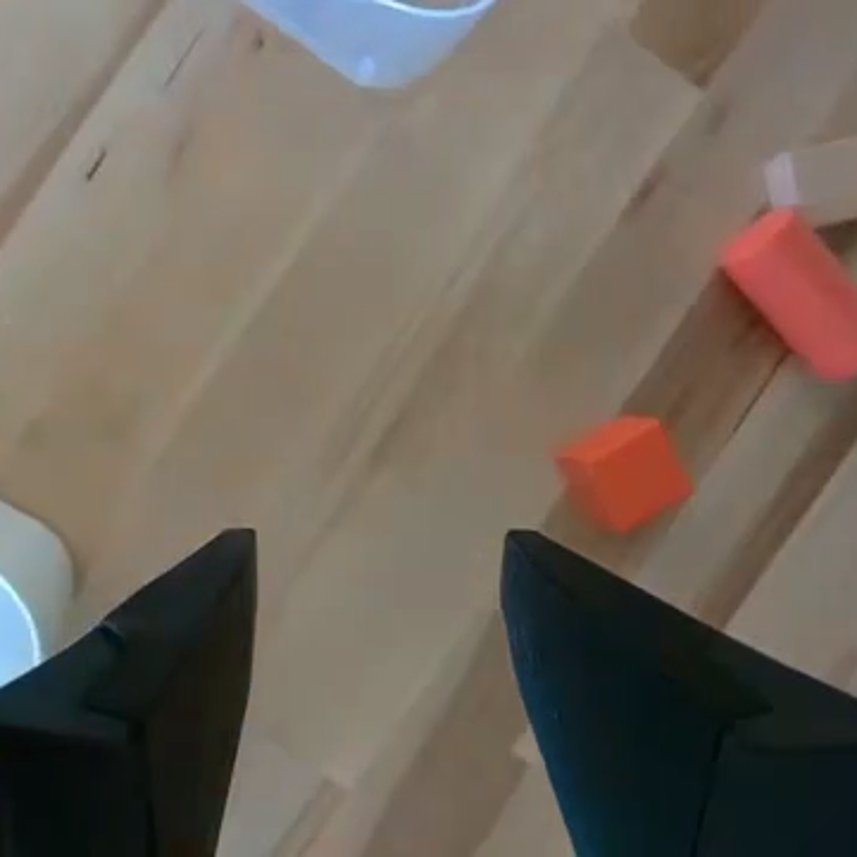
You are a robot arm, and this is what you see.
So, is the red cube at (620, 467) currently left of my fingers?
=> No
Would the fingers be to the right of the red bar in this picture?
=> No
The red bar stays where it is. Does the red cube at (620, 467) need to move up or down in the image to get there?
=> up
